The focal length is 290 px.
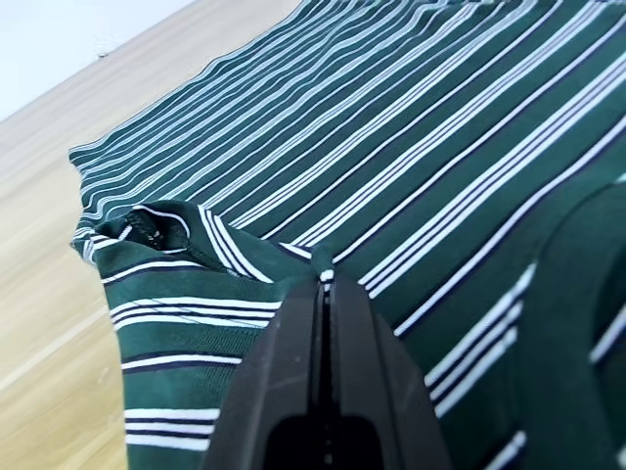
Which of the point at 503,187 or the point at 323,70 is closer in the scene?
the point at 503,187

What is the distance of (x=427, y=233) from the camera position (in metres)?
0.09

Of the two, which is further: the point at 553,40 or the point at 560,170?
the point at 553,40

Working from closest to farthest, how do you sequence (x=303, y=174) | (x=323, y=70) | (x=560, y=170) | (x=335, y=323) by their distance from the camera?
(x=335, y=323) → (x=560, y=170) → (x=303, y=174) → (x=323, y=70)

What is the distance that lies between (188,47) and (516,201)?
1.657 feet

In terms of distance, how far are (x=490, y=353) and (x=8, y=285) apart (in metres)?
0.27

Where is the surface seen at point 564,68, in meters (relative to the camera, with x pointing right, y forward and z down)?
(0.121, 0.143, -0.091)

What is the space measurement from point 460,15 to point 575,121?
0.14 meters

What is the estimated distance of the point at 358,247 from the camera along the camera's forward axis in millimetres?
94

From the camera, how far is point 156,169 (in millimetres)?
221

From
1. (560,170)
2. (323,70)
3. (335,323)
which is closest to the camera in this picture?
(335,323)

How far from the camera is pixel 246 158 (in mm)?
168

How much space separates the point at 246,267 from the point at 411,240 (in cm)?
5.4

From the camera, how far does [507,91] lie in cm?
14.6

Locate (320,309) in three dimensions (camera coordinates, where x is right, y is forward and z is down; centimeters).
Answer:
(0.1, 7.3, 1.4)

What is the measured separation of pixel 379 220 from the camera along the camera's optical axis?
0.10 metres

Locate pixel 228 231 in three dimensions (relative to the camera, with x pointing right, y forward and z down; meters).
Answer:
(-0.035, 0.117, -0.009)

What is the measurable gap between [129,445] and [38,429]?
0.08m

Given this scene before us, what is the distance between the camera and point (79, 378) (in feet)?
0.41

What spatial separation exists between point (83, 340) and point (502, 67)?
253mm

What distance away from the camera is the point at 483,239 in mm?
81

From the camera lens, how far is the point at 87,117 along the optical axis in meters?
0.39

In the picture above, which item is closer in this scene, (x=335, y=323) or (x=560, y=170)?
(x=335, y=323)
